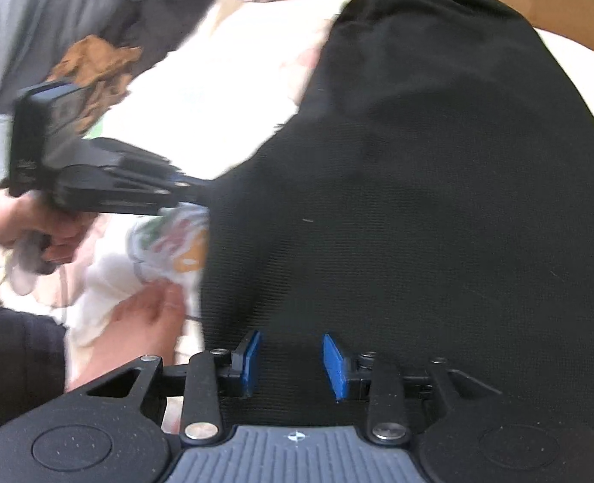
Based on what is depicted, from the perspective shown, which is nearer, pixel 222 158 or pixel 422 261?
pixel 422 261

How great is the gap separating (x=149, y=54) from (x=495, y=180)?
61.6 centimetres

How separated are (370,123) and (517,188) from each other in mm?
99

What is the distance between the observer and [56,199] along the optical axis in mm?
189

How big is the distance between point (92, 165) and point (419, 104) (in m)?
0.23

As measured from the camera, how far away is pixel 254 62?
359mm

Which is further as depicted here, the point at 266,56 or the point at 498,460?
the point at 266,56

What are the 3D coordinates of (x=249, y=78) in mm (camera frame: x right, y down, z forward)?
(-57, -198, 347)

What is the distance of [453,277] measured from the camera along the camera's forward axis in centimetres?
14.4

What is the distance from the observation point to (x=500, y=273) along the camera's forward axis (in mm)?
138

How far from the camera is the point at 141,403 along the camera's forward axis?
0.06 meters

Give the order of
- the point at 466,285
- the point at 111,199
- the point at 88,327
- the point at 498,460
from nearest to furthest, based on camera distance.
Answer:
the point at 498,460
the point at 466,285
the point at 111,199
the point at 88,327

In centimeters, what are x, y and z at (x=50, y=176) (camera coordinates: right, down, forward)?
(-17.0, -4.9, 16.9)

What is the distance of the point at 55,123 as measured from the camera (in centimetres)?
15.9

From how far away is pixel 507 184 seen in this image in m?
0.15

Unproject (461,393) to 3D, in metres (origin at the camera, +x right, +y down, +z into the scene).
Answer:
(0.045, 0.040, 0.071)

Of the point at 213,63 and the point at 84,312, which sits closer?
the point at 84,312

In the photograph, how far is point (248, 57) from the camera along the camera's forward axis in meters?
0.37

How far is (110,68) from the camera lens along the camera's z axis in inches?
19.26

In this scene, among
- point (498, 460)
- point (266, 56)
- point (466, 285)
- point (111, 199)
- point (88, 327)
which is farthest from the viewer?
point (266, 56)

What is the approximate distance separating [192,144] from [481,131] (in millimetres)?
286

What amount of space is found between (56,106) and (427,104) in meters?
0.25

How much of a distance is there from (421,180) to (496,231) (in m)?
0.05
